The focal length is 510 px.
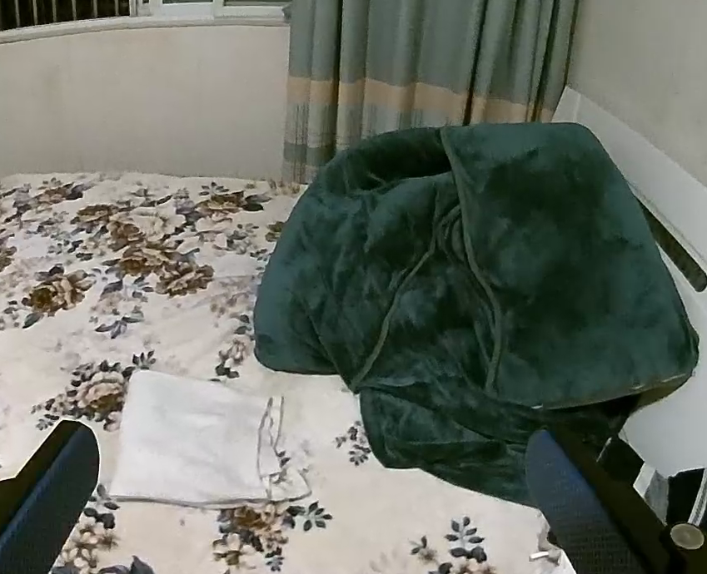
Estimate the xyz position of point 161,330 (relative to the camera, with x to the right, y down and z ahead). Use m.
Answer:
(-0.391, 0.091, 1.005)

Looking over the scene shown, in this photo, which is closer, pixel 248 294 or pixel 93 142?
pixel 248 294

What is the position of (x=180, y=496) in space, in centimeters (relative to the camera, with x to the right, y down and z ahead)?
(-26.3, 32.8, 72.4)

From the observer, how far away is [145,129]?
165.3cm

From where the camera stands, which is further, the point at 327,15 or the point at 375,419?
the point at 327,15

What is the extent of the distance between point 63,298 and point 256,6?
1138mm

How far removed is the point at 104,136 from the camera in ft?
5.446

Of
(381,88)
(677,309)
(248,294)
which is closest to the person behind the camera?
(677,309)

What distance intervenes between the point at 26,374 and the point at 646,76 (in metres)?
1.505

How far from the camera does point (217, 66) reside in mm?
1544

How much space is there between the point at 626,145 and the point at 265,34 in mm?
1122

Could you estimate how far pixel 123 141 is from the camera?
1672 millimetres

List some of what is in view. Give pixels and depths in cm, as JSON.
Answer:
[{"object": "blanket", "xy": [475, 286], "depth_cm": 97.4}, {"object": "cloth", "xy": [200, 440], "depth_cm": 82.1}]

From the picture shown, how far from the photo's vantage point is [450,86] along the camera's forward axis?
150.6 cm

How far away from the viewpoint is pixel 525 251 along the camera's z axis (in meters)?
0.916

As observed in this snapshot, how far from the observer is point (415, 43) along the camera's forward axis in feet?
4.768

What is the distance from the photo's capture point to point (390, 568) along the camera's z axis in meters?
0.672

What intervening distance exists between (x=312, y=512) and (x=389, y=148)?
2.598 ft
